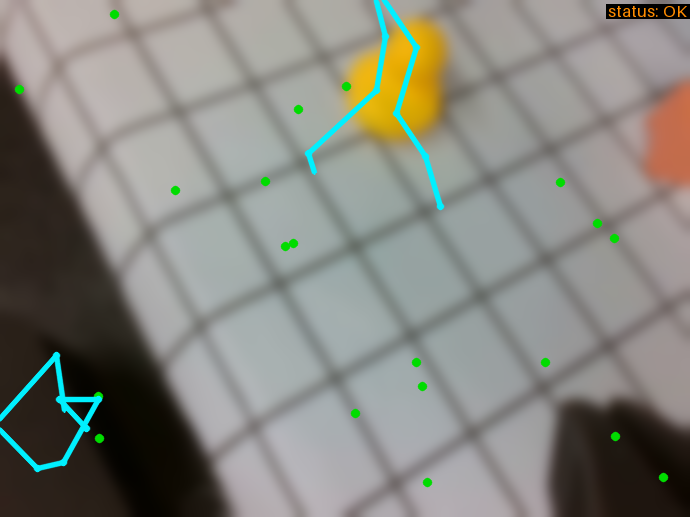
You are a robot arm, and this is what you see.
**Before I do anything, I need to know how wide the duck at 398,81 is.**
around 4.5 cm

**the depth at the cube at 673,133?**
around 30.8 cm

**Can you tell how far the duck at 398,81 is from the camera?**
around 30.5 cm

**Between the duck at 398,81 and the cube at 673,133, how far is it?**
around 13.1 cm

